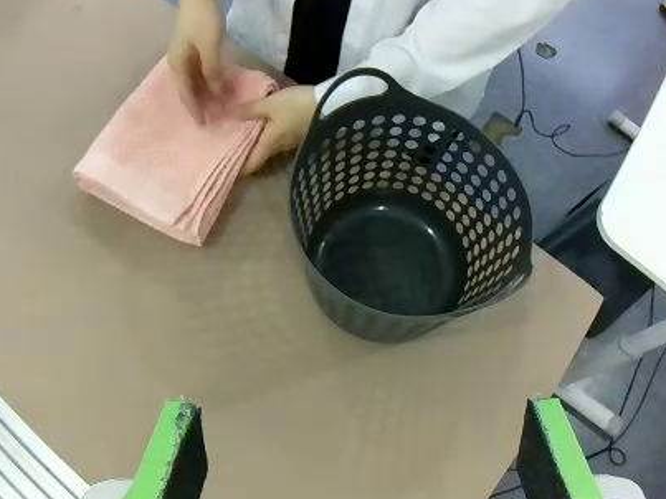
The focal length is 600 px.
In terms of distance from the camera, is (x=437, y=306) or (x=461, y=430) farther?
(x=437, y=306)

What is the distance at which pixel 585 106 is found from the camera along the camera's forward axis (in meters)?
2.01

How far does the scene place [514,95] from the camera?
1994mm

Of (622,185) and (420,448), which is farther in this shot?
(622,185)

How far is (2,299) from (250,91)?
0.44m

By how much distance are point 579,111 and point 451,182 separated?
156.0 cm

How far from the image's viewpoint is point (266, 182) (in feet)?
2.61

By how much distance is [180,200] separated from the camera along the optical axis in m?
0.71

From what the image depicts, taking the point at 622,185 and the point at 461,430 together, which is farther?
the point at 622,185

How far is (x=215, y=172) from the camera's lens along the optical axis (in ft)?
2.39

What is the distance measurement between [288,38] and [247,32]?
107mm

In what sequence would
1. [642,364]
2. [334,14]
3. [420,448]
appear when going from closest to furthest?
[420,448], [334,14], [642,364]

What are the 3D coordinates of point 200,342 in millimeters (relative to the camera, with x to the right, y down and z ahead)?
(-161, 113, 709)

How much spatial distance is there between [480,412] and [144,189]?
19.58 inches

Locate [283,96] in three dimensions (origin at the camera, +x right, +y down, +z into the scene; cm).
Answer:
(-6.1, -18.9, 72.1)

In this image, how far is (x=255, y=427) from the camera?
2.221ft

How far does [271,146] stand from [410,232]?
212mm

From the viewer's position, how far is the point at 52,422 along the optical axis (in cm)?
65.7

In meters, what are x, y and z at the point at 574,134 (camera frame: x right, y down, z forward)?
(0.848, -0.408, 1.965)

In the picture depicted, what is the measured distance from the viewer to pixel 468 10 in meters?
0.64

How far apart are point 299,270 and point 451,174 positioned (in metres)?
0.22

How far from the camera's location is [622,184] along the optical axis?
0.85 m

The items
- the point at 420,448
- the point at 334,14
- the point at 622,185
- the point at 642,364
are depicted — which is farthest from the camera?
the point at 642,364
